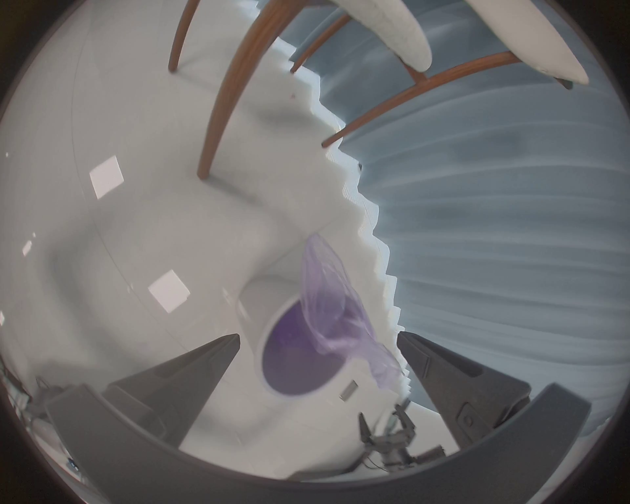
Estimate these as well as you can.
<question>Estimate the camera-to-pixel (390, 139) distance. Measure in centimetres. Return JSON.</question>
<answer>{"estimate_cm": 44.9}</answer>
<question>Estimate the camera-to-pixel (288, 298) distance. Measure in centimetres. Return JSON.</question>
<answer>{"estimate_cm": 24.7}</answer>
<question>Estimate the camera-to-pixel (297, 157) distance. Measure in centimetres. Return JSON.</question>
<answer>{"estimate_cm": 49.8}</answer>
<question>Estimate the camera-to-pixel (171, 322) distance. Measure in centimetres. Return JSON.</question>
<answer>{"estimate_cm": 31.1}</answer>
